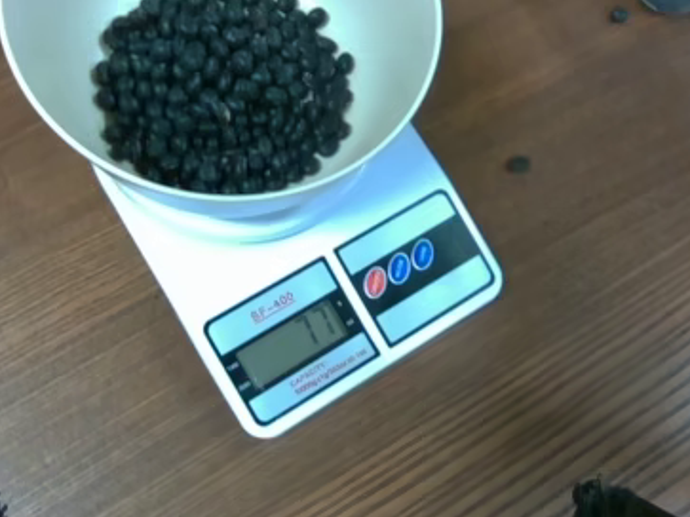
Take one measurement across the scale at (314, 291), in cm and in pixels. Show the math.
True size ~ 15.0 cm
Opposite edges: (176, 310), (434, 160)
Size in pixels = sqrt((434 - 176)**2 + (310 - 160)**2) = 298 px
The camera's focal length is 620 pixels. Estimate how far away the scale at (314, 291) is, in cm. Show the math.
Depth = focal length * true size / size in pixels = 620 * 15.0 / 298 = 31.2 cm
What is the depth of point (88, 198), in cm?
31.3
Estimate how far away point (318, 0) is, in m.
0.302
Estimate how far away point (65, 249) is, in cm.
30.7
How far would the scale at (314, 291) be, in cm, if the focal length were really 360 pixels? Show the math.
Depth = focal length * true size / size in pixels = 360 * 15.0 / 298 = 18.1 cm
